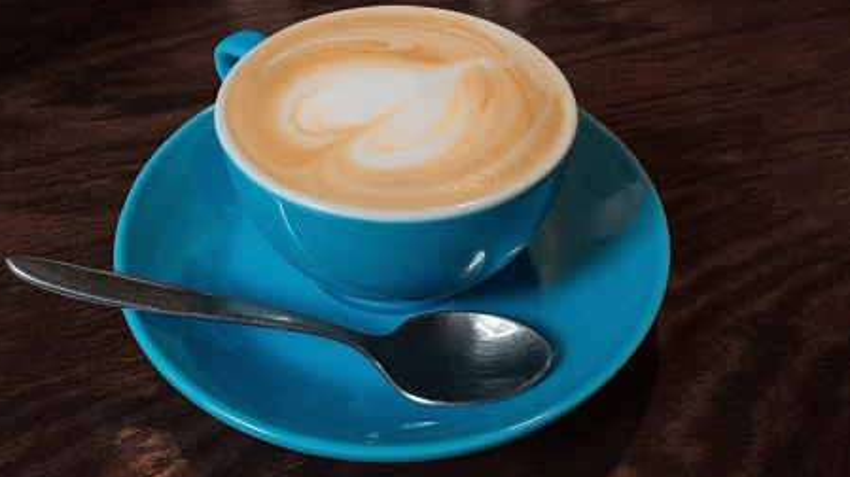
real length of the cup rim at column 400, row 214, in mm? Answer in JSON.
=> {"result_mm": 91}
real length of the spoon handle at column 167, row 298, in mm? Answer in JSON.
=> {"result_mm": 95}
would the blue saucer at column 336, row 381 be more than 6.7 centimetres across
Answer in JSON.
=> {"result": true}
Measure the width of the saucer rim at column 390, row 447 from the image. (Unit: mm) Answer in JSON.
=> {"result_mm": 122}
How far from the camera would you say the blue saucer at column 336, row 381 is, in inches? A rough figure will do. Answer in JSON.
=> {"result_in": 13}
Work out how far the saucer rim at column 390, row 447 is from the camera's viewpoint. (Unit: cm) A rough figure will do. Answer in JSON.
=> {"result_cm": 29}
